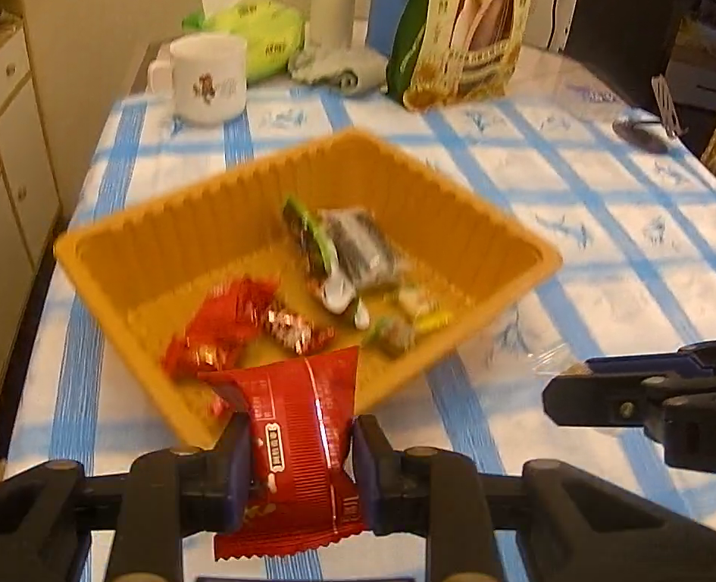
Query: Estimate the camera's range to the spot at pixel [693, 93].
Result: Approximately 306.1 cm
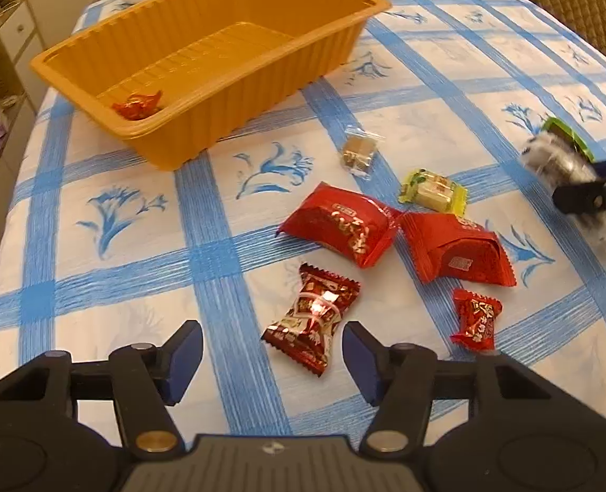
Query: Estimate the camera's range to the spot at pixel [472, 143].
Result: Approximately 28.8 cm
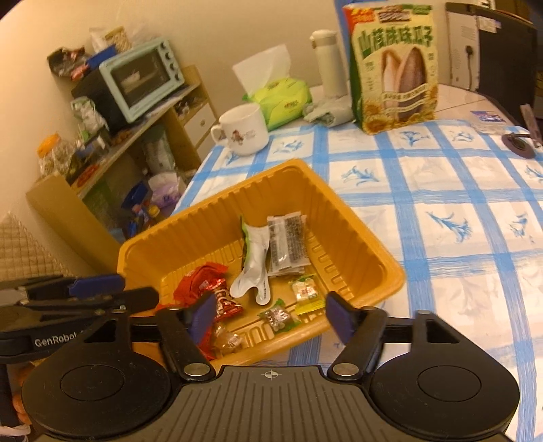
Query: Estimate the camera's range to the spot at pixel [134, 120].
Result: Approximately 85.1 cm
